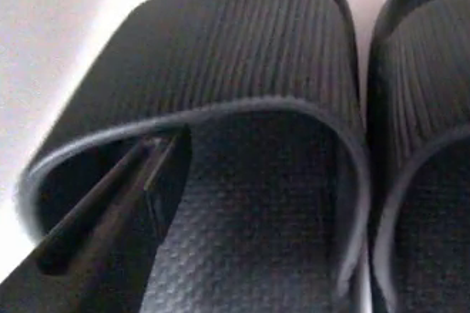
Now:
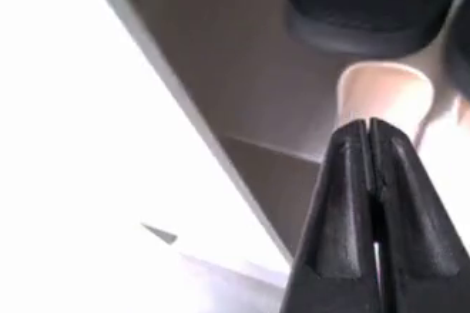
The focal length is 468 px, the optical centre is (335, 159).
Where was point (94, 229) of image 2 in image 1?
out of view
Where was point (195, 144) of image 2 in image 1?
out of view
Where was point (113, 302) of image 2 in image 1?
out of view
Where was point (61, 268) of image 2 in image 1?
out of view
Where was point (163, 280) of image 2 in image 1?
out of view
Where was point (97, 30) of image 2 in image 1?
out of view
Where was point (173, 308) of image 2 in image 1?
out of view
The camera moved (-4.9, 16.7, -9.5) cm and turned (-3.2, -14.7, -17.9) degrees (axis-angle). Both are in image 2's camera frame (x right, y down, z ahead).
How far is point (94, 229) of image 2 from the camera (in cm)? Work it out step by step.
Match in image 1: out of view, so can't triangulate
Depth by eye: about 90.2 cm
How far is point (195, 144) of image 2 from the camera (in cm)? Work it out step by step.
Match in image 1: out of view, so can't triangulate
Depth by eye: about 33.7 cm
